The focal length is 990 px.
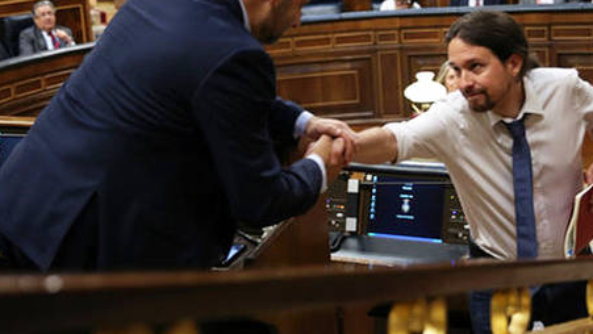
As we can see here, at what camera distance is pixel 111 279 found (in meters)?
0.60

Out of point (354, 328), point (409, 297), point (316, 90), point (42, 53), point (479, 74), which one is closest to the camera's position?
point (409, 297)

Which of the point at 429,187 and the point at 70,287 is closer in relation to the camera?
the point at 70,287

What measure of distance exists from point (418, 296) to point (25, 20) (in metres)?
6.04

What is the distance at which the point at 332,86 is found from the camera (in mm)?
6415

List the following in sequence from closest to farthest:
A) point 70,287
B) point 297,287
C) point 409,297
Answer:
point 70,287 < point 297,287 < point 409,297

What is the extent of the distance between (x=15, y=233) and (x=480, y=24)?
3.50 feet

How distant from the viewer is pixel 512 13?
5881 millimetres

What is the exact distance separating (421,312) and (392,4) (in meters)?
5.97

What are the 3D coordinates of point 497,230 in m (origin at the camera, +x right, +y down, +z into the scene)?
(0.43, 0.14, 2.12)

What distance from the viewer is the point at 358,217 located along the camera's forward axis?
9.95 feet

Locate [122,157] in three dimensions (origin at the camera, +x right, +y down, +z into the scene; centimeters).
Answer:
(-26, -1, 147)

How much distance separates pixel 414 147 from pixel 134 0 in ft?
2.43

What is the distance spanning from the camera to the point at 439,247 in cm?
288

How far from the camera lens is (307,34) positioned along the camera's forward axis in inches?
250

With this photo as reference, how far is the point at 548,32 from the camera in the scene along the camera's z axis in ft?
19.1

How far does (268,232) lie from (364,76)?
438 cm

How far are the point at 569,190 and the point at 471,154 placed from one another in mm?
229

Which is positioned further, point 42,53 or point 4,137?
point 42,53

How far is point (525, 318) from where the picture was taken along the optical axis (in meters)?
1.05

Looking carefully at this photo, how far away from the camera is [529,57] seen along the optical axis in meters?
2.20

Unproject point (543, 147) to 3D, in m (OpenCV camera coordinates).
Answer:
(0.52, -0.04, 2.10)

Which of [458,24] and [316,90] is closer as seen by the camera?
[458,24]
